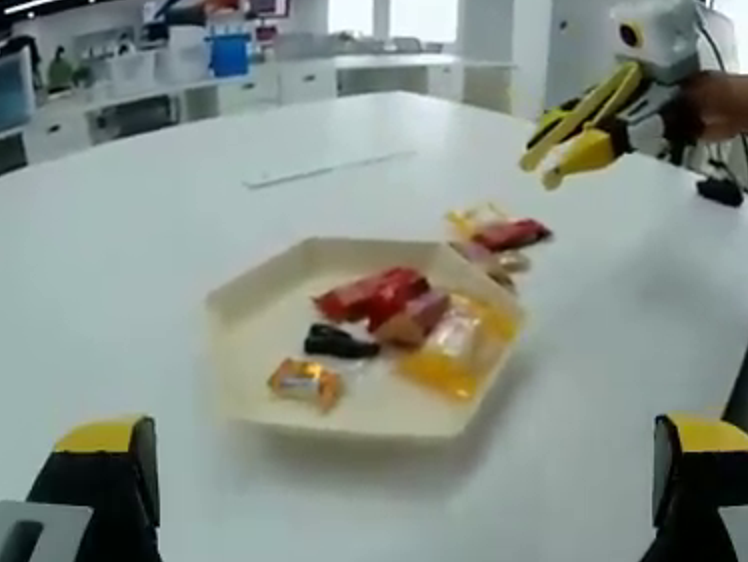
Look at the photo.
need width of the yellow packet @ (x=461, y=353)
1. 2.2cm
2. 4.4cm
2

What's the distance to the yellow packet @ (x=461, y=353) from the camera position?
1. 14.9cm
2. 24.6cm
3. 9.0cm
2

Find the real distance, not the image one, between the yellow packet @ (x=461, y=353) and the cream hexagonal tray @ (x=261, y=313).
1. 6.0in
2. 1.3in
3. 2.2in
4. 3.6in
1

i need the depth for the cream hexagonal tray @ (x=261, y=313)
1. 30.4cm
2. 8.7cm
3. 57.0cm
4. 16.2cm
1

